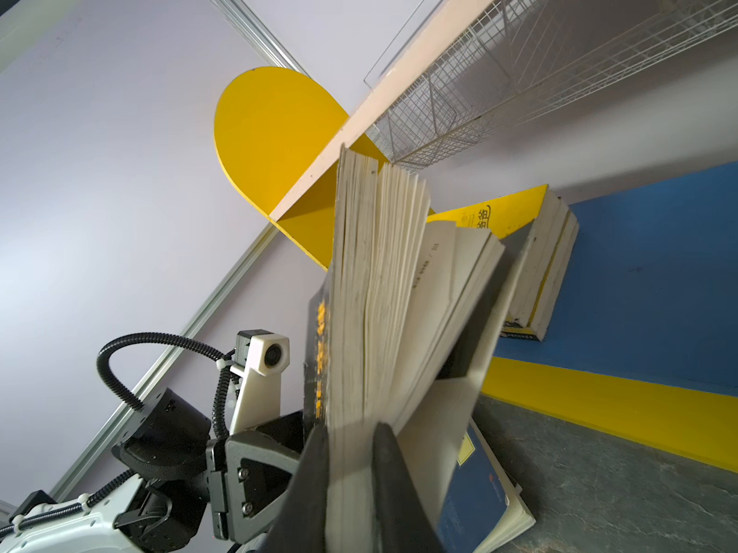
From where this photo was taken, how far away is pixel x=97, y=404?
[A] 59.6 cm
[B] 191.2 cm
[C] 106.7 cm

[A] 59.6 cm

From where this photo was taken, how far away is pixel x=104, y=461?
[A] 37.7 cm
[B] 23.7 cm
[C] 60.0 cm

[C] 60.0 cm

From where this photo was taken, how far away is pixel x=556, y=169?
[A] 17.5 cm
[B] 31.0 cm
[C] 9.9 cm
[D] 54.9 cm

[D] 54.9 cm

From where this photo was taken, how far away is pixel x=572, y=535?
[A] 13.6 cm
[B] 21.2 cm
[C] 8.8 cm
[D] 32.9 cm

[D] 32.9 cm

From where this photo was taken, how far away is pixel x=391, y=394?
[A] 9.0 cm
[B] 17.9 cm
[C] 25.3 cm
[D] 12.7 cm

[A] 9.0 cm

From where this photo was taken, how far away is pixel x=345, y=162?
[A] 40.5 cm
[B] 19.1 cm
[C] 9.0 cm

[C] 9.0 cm

